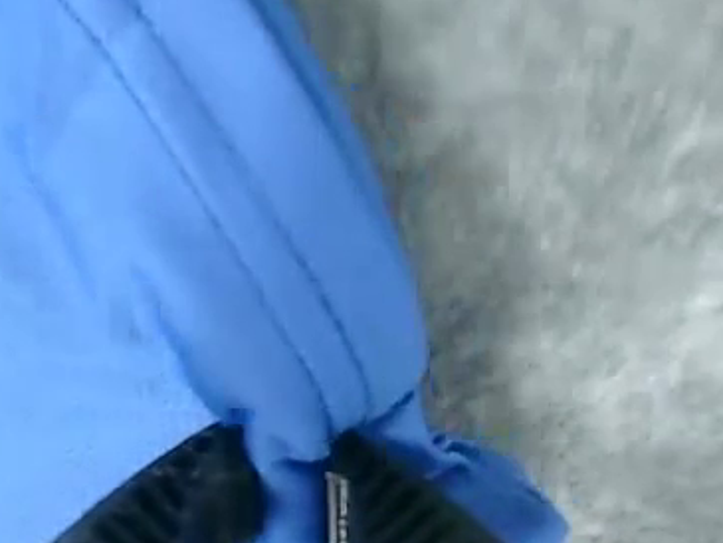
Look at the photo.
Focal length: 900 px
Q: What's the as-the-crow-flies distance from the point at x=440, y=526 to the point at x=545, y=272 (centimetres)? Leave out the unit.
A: 4.6
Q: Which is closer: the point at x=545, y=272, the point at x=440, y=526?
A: point at x=440, y=526
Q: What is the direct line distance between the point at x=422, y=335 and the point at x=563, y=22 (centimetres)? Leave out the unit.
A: 4.6
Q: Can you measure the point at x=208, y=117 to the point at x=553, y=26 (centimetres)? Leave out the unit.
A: 4.7
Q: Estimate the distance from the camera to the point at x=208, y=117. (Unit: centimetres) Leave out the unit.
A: 11.7
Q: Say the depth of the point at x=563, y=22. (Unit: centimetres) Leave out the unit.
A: 12.3
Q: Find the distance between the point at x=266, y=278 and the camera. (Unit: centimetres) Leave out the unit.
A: 12.1
